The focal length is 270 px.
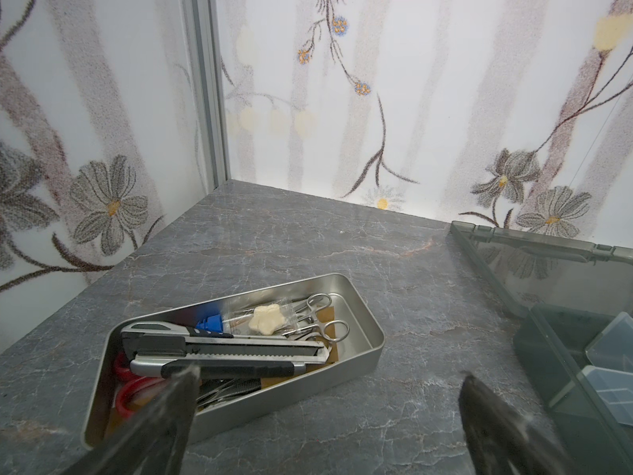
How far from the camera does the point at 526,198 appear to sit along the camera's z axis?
1.416 ft

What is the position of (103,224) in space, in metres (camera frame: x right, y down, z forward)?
(-0.253, -0.015, 0.325)

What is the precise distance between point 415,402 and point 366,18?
17.22 inches

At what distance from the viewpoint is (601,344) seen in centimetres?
23.2

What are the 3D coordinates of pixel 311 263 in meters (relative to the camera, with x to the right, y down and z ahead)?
(-0.006, 0.030, 0.328)

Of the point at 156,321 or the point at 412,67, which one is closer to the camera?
the point at 156,321

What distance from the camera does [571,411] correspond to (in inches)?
7.23

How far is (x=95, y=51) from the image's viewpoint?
0.925 ft

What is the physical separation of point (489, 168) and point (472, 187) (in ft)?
0.116

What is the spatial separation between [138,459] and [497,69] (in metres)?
0.501

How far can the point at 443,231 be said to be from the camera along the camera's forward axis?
41.6 cm

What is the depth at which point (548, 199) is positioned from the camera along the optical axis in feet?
1.398

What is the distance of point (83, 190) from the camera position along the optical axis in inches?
11.62

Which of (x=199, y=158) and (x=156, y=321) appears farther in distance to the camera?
(x=199, y=158)

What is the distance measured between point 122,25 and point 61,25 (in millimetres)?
67

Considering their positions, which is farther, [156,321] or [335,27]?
[335,27]

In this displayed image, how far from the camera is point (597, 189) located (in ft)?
1.322

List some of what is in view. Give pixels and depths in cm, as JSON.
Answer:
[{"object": "metal tray", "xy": [367, 325], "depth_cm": 23.9}]
